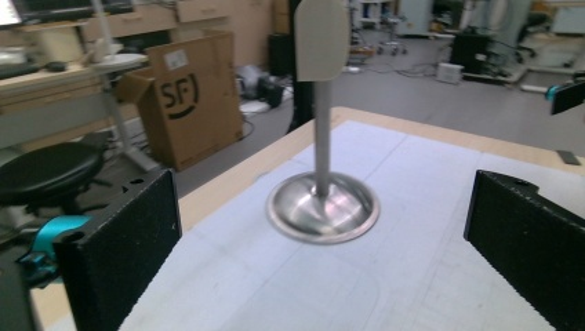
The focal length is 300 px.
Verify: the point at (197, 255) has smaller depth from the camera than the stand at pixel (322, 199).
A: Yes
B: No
A
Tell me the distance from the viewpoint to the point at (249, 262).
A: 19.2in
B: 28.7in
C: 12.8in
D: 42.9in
C
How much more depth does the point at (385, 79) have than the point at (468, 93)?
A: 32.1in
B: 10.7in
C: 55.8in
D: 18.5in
D
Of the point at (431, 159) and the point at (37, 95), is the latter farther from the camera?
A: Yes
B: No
A
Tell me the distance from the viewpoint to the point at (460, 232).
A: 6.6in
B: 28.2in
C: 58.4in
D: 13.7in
D
